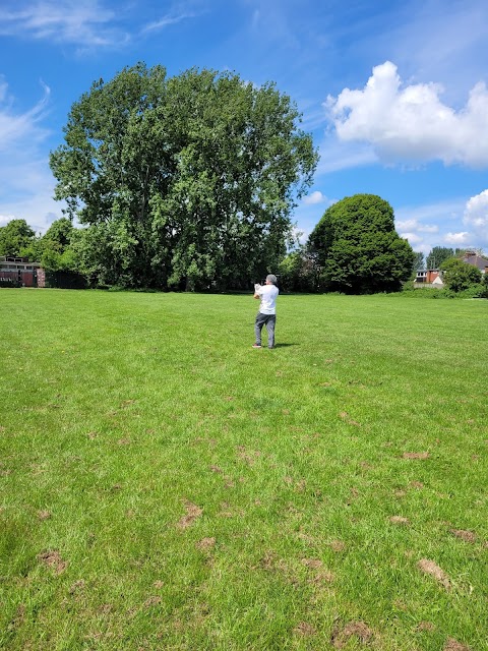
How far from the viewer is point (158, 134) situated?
142 ft

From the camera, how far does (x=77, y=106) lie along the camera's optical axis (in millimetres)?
45312

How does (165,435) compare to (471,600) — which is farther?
(165,435)

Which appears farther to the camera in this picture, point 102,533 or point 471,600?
point 102,533

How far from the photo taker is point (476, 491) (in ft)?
14.1

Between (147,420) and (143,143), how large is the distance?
44.2 m

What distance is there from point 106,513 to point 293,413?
11.3 ft

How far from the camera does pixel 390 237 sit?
6253 cm

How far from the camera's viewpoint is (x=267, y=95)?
4866 centimetres

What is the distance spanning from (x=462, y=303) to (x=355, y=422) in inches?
1592

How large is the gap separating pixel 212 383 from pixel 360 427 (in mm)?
3127

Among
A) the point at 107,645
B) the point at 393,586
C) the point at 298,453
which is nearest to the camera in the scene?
the point at 107,645

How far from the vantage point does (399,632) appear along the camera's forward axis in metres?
2.60

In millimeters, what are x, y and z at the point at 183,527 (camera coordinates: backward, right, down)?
(-3570, -534, 1783)

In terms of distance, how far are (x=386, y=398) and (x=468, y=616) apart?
4.76 m

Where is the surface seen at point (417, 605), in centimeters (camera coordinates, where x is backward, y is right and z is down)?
(-281, 120, 195)

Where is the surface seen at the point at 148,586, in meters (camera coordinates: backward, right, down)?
(-2.90, -0.68, 1.87)

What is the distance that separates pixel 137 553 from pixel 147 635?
2.40 ft

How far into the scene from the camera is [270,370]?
9.14 m

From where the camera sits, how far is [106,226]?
43.6m

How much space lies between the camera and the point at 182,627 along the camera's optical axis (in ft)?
8.54

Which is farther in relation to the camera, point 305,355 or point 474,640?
point 305,355

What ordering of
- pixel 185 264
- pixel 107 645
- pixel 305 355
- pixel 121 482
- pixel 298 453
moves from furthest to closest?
pixel 185 264
pixel 305 355
pixel 298 453
pixel 121 482
pixel 107 645
